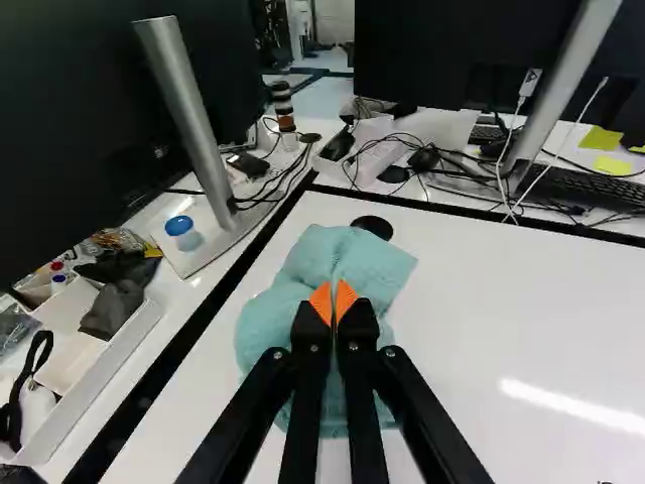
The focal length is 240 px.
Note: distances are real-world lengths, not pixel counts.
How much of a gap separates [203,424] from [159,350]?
7.02 inches

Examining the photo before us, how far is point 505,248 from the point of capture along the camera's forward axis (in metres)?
0.43

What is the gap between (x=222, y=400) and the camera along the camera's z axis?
281 millimetres

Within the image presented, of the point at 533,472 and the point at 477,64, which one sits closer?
the point at 533,472

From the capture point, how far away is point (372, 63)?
20.09 inches

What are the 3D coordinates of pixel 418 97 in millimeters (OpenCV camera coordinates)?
(193, -346, 533)

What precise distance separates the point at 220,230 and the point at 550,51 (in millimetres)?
718

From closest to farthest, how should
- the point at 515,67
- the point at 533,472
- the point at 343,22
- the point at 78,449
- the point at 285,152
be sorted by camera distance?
the point at 533,472, the point at 78,449, the point at 515,67, the point at 285,152, the point at 343,22

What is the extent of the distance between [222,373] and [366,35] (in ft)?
2.13

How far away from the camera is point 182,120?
0.35 meters

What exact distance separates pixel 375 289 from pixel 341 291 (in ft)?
0.14

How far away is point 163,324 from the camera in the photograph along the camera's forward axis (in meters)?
0.41

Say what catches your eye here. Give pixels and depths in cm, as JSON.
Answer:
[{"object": "green towel", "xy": [338, 258], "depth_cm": 21.1}]

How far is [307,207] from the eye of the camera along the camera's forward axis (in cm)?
53.7

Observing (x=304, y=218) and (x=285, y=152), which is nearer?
(x=304, y=218)

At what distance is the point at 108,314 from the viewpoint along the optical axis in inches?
14.21

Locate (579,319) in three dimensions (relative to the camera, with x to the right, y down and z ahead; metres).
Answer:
(0.357, 0.097, 0.337)

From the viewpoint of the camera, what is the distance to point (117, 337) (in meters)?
0.35
